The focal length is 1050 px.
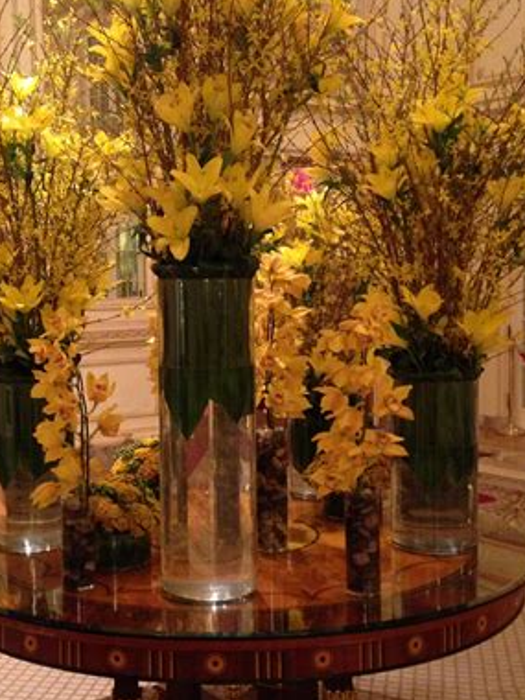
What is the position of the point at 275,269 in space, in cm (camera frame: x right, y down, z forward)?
(3, -18, 232)

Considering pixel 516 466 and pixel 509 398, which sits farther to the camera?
pixel 509 398

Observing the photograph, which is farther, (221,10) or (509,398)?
(509,398)

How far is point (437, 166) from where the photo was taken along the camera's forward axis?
6.93 feet

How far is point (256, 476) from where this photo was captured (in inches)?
83.5

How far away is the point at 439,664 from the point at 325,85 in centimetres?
216

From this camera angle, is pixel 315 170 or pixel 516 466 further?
pixel 516 466

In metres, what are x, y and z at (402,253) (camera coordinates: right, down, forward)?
(0.29, -0.20, 2.21)

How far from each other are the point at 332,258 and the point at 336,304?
0.37ft

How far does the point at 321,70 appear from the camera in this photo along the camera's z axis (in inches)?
75.1

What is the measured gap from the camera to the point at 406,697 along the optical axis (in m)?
3.10

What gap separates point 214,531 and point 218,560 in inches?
2.2

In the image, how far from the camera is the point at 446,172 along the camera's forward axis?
6.93ft

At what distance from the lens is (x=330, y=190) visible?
249cm

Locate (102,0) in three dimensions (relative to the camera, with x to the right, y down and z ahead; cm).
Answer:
(-32, -71, 211)

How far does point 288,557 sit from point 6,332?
794 millimetres

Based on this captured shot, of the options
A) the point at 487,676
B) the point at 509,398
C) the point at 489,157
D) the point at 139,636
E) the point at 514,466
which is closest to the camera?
the point at 139,636

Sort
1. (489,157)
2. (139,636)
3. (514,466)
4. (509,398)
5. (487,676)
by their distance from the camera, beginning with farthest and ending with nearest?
(509,398)
(514,466)
(487,676)
(489,157)
(139,636)

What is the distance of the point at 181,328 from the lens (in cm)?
191

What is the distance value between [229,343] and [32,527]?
2.39 feet

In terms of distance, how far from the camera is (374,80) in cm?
226

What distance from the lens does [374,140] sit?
223cm

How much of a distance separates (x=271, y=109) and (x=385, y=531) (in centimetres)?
103
